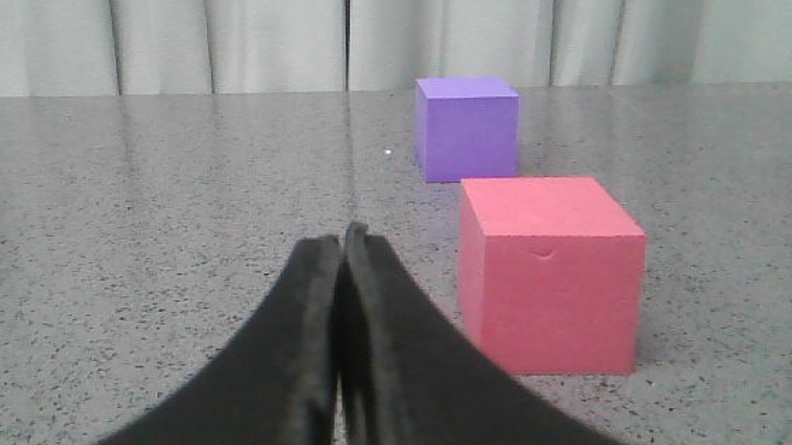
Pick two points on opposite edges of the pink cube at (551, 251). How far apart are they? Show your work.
Actual size ≈ 8.3 cm
Edges: (551, 177), (551, 373)
Apparent size = 373 - 177 = 196 px
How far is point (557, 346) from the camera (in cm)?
27.2
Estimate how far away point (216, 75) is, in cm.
73.8
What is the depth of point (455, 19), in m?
0.72
